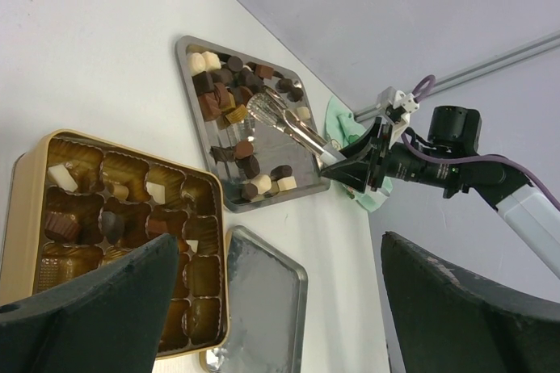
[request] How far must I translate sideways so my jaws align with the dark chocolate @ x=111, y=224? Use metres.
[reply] 0.143 metres left
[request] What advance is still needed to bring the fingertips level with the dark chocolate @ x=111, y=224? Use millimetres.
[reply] approximately 90 millimetres
